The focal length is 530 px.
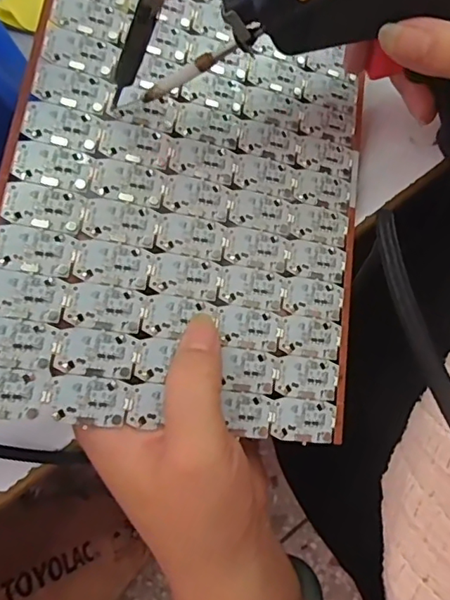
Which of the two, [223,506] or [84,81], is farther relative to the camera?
[84,81]

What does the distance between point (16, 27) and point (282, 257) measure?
19.9cm

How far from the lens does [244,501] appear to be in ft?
0.700

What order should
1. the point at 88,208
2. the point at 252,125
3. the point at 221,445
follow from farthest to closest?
the point at 252,125 → the point at 88,208 → the point at 221,445

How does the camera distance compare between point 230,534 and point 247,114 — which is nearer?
point 230,534

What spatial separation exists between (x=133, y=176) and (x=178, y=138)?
0.092ft

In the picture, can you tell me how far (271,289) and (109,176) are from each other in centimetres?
8.5

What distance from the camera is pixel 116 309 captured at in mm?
219

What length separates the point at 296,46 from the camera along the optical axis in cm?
19.0

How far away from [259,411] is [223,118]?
13.3 centimetres

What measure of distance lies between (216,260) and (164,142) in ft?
0.189

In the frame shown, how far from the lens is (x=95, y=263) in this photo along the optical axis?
8.62 inches

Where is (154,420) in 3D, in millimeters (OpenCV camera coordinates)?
(-27, 47, 217)

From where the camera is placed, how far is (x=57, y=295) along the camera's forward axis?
213mm

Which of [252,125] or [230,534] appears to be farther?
[252,125]

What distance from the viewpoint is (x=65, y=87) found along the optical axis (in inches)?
8.83

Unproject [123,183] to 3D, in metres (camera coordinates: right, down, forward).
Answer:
(-0.043, -0.050, 0.226)

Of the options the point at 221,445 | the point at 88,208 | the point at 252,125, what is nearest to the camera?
the point at 221,445

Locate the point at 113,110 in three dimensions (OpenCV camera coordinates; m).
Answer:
(-0.048, -0.082, 0.229)

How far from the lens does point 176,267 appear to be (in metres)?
0.228

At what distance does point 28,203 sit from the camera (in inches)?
8.45

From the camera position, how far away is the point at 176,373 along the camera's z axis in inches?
8.09

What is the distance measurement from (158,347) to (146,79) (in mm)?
118
